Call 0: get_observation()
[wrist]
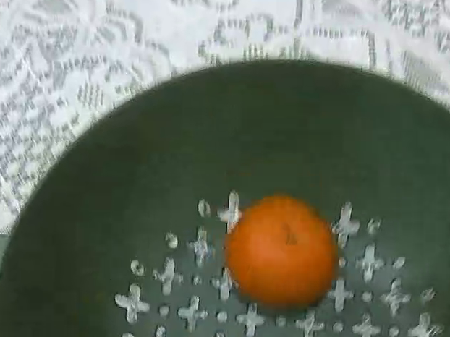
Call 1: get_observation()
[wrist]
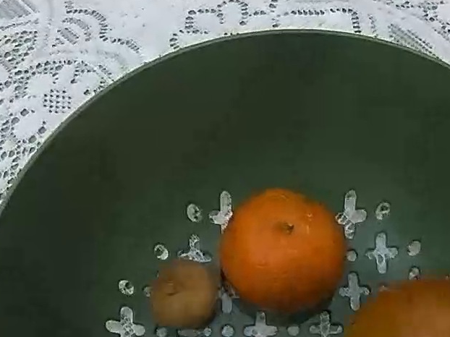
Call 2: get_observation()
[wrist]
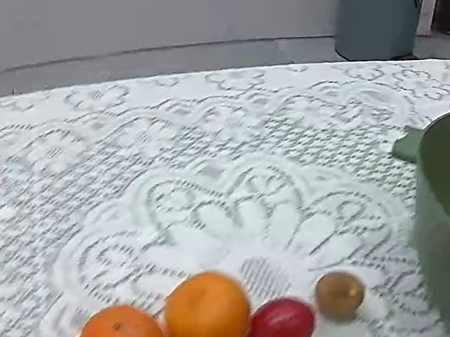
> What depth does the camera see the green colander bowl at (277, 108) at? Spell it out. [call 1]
One hundred ninety-four millimetres.
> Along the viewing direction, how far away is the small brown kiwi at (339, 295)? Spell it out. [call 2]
Two hundred ninety-two millimetres.
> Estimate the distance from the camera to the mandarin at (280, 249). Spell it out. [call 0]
Two hundred fourteen millimetres.
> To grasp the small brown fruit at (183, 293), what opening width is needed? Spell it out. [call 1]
Twenty-seven millimetres.
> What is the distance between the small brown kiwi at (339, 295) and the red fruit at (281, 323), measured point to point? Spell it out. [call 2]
Forty-three millimetres.
